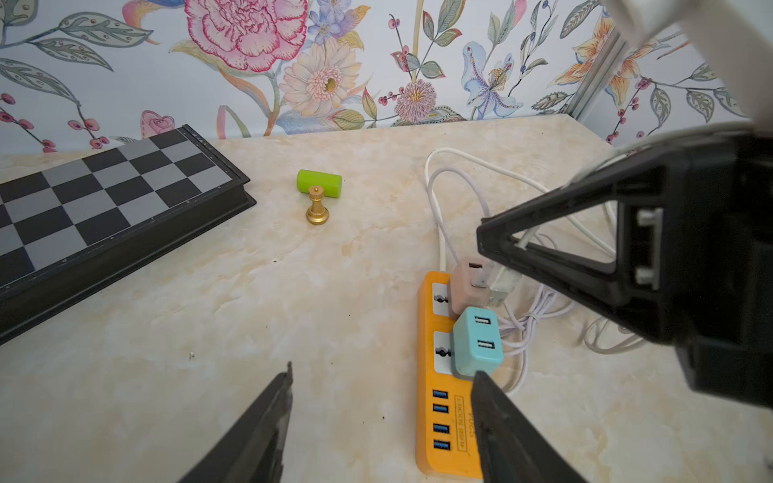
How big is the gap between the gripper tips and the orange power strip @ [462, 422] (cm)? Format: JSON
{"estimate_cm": 14.8}
